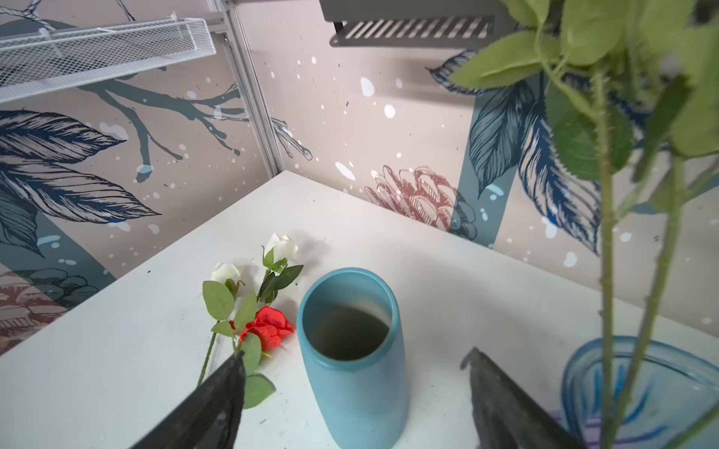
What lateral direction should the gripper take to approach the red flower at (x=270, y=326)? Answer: left
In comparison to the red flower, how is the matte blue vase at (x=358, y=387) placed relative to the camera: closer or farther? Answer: closer
